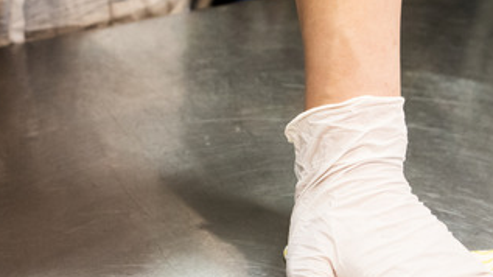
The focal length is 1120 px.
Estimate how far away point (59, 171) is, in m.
0.71
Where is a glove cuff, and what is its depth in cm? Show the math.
Location: (347, 136)
Edges: (294, 148), (405, 120)
Span in pixels = sqrt((405 - 294)^2 + (148 - 120)^2) = 114 px
Physical span ≈ 6.7 cm
Depth = focal length * physical span / span in pixels = 1120 * 6.7 / 114 = 65.8 cm
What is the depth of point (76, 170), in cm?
71.1
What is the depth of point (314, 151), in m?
0.67
